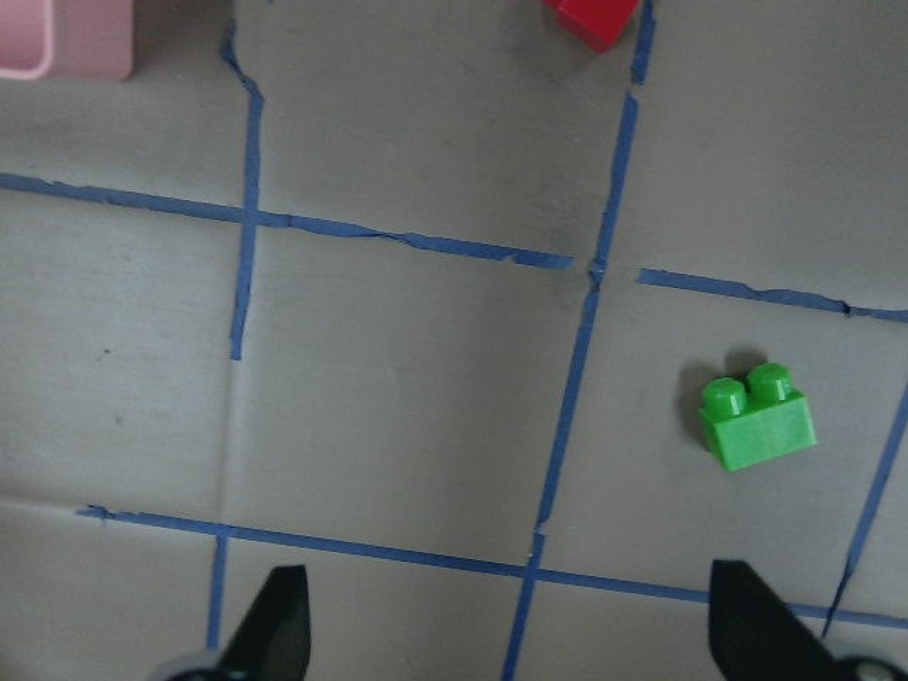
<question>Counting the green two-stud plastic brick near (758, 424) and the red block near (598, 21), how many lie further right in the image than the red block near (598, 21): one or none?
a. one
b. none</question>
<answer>a. one</answer>
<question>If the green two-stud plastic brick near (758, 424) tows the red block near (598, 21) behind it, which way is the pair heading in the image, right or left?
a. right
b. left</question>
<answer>a. right</answer>
